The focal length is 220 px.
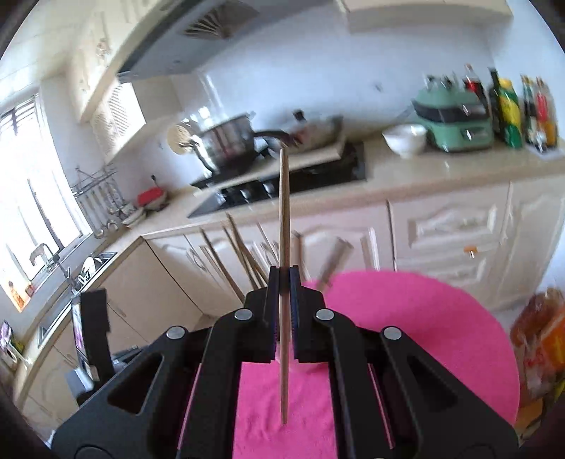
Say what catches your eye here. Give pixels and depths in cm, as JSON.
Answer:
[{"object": "pink table", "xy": [424, 318], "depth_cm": 27.4}]

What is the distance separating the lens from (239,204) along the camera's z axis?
79.7 centimetres

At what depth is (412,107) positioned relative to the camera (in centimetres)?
80.1

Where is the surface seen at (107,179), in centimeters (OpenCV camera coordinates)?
(-140.7, -30.2, 128.2)

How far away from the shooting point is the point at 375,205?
0.543 metres

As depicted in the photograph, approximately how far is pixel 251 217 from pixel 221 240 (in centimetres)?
21.2

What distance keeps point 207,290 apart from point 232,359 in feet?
3.964

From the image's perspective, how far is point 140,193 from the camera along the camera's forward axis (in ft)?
5.142

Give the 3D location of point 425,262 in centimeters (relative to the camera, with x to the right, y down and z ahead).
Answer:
(45.4, 14.5, 58.6)

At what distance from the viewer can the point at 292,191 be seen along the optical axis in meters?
0.711

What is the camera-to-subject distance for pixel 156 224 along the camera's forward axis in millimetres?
1098

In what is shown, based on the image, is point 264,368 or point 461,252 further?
point 461,252

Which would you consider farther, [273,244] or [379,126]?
[379,126]

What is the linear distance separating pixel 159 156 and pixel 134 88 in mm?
682

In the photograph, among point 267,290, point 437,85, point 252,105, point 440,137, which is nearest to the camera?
point 267,290

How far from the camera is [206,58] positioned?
933mm

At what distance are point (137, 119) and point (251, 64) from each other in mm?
710

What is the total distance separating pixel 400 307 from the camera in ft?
1.038
